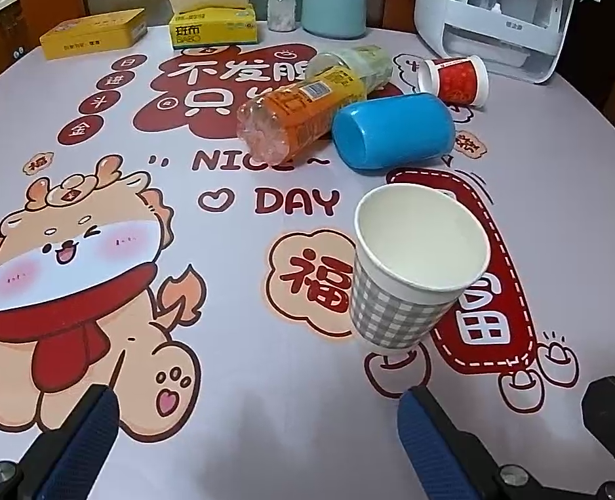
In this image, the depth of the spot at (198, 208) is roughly 32 centimetres.
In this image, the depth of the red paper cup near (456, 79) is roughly 45 centimetres.
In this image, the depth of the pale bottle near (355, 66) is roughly 40 centimetres.
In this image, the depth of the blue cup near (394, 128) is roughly 33 centimetres.
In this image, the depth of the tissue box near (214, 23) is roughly 54 centimetres.
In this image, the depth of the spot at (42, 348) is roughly 22 centimetres.
